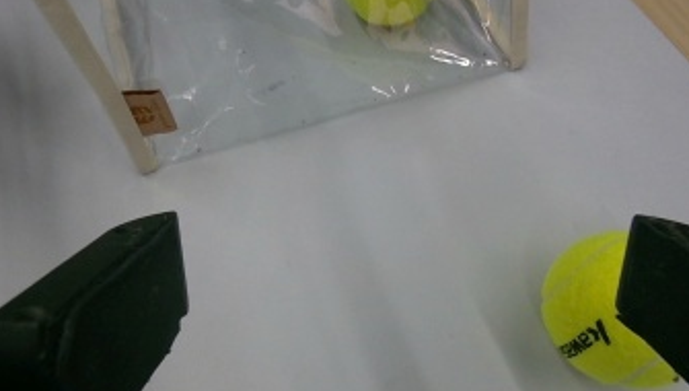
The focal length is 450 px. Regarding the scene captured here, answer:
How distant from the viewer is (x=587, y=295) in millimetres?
172

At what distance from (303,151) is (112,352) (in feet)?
0.689

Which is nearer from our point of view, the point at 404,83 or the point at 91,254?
the point at 91,254

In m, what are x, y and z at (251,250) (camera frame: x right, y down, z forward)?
(-0.049, 0.029, 0.240)

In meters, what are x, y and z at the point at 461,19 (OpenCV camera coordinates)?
(0.083, -0.123, 0.310)

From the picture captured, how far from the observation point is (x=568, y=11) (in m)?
0.316

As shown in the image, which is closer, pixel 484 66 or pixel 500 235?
pixel 500 235

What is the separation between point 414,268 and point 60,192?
0.202 metres

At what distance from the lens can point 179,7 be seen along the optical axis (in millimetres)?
322

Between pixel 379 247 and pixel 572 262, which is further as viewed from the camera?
pixel 379 247

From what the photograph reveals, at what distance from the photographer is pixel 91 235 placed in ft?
0.805

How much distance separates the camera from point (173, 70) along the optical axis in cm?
29.6

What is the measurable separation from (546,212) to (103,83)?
232 mm

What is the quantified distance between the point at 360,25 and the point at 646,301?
0.890 feet

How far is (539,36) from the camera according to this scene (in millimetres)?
305

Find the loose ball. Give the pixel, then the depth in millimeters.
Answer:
[601,315], 167 millimeters

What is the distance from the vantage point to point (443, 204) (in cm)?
24.9

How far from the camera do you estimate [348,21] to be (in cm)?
31.2
